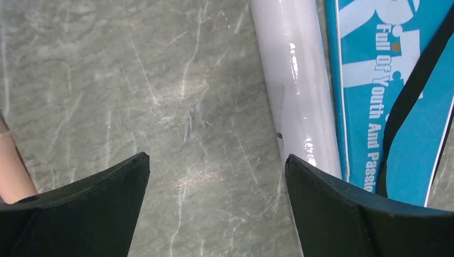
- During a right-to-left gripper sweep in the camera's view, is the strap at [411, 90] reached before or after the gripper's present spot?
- Before.
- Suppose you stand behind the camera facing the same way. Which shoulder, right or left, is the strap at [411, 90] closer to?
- Right.
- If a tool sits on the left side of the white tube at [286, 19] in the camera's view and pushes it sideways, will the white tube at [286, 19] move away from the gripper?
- Yes.
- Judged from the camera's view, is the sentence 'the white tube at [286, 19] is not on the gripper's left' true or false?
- True.
